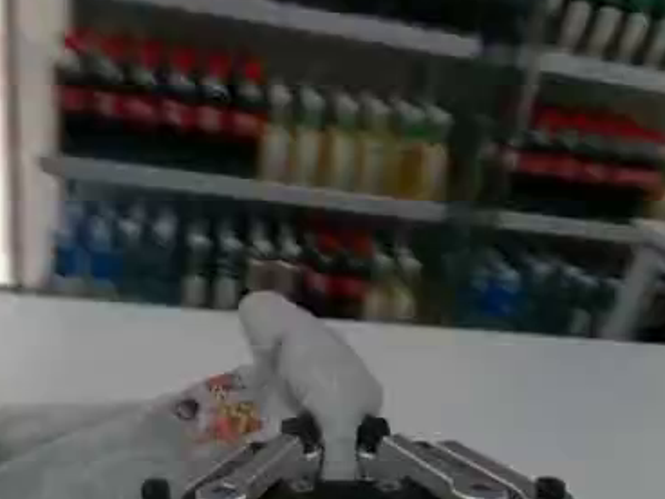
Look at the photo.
Input: I want to know how far the grey T-shirt at (80, 472) is from the camera.
Output: 295 millimeters
Input: I want to know how far the spot at pixel (103, 82) is from the camera.
Output: 1181 millimeters
Input: I want to know how far the spot at pixel (107, 337) is from the camera.
Output: 488 millimeters
Input: I want to know how far the spot at pixel (420, 183) is from the camera.
Output: 1376 millimeters
